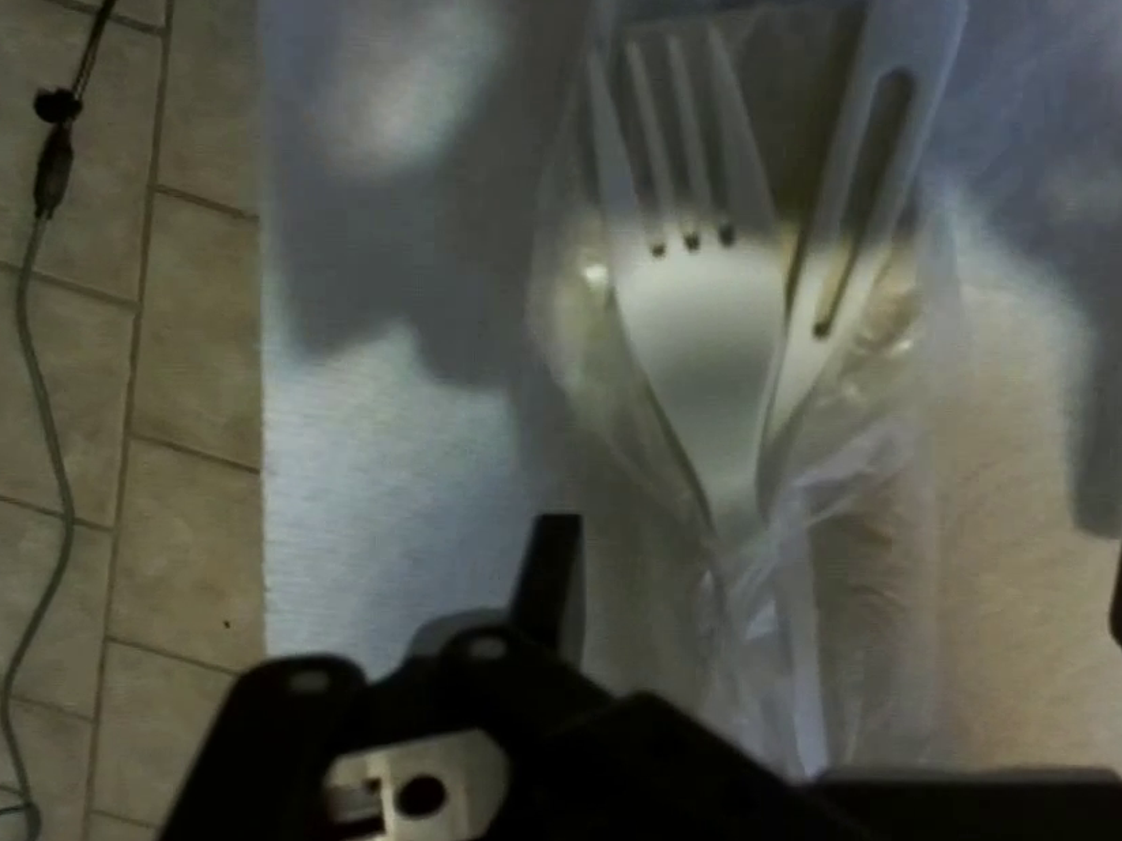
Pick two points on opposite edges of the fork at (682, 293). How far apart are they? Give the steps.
Real span ≈ 2.5 cm
Endpoints: (615, 308), (784, 273)
Span in the image = √((784 - 615)² + (308 - 273)²) = 173 px
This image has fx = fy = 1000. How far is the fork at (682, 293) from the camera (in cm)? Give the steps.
Distance from the camera = focal length · real span / span in the image = 1000 · 2.5 / 173 = 14.5 cm
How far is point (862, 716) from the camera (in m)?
0.179
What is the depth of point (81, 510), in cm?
123.8
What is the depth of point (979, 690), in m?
0.176
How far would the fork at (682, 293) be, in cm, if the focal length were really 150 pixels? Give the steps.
Distance from the camera = focal length · real span / span in the image = 150 · 2.5 / 173 = 2.2 cm
